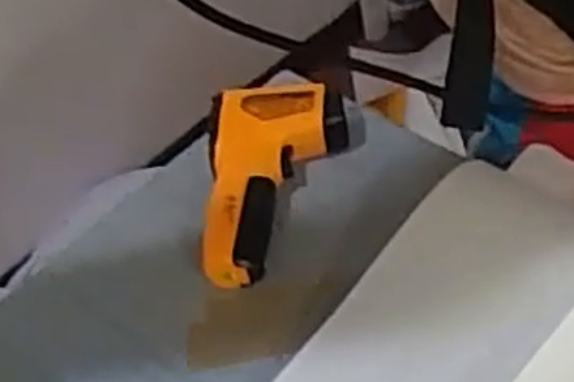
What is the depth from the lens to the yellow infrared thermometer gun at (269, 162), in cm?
61.1
